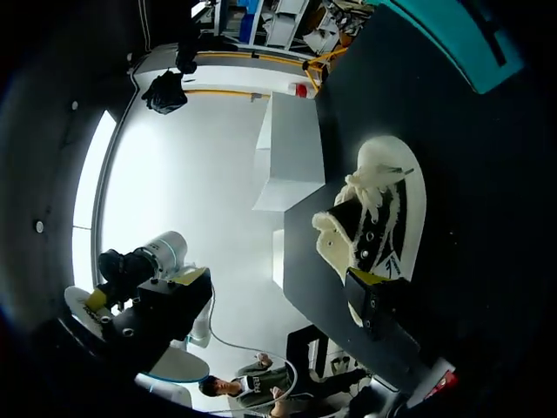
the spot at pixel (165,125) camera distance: 1.58 m.
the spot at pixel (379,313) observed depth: 0.06 m.
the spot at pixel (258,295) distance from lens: 1.53 m.
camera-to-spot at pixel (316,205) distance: 0.49 m.
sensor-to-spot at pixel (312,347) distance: 1.49 m.
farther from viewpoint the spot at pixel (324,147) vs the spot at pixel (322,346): The spot at pixel (322,346).
